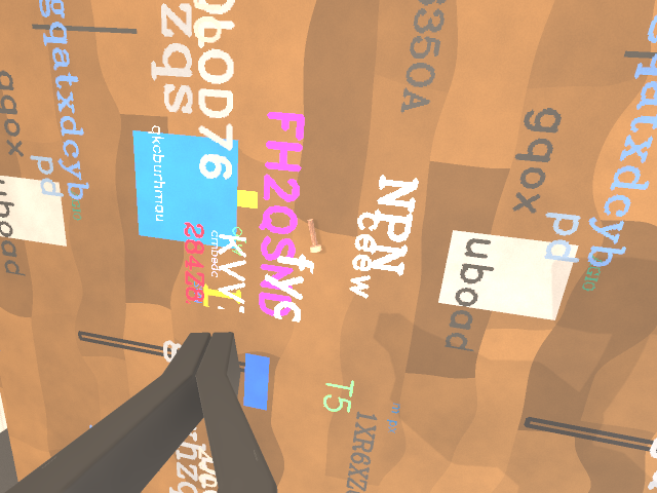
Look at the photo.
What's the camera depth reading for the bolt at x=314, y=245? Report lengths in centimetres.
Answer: 20.6
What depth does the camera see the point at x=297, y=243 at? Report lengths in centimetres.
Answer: 21.3
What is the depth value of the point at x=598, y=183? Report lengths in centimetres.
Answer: 17.6
